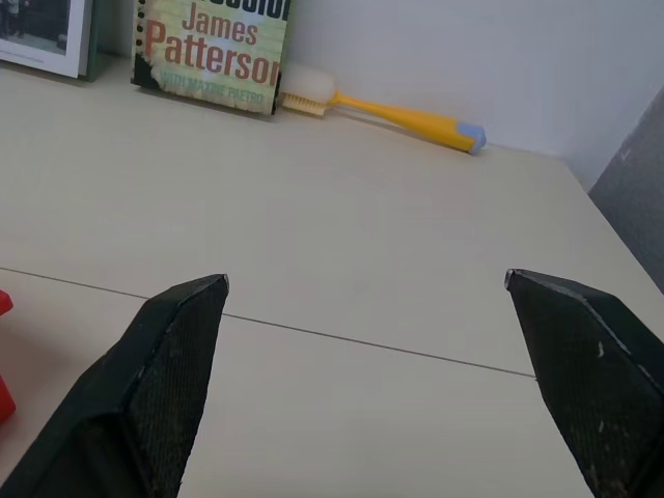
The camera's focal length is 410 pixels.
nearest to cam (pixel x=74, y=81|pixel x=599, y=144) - pixel x=74, y=81
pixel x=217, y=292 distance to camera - 9.6 centimetres
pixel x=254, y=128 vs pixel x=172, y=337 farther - pixel x=254, y=128
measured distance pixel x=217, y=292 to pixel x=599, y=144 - 68.5 centimetres
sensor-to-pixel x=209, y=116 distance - 47.0 centimetres
